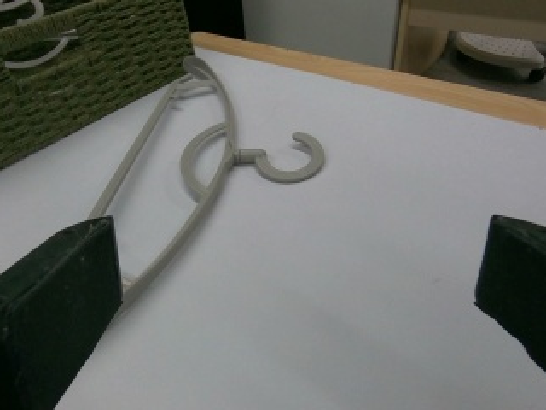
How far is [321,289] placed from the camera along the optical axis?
0.247 meters

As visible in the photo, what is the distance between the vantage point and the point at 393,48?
142.7 centimetres

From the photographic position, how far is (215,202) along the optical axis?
0.318 meters

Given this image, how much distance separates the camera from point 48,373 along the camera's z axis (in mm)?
64

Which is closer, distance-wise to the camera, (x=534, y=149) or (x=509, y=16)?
(x=534, y=149)

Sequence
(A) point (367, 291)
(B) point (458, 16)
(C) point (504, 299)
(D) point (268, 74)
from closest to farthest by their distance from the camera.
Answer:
(C) point (504, 299)
(A) point (367, 291)
(D) point (268, 74)
(B) point (458, 16)

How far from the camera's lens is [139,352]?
22.4cm

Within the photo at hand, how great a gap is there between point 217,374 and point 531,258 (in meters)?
0.181

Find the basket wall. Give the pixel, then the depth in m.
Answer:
[31, 84], 0.376 m

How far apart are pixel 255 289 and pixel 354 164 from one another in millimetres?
156

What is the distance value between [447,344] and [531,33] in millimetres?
1344

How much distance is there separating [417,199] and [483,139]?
11.1cm

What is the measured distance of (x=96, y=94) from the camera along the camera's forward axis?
0.433 meters

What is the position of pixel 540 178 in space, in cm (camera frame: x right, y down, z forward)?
(21.8, -2.2, 30.7)

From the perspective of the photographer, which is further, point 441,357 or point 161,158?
point 161,158

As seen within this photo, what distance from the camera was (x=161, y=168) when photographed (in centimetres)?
36.1

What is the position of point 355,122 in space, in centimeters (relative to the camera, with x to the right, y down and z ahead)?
(8.7, -8.7, 39.2)

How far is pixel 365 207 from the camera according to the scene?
0.299 m
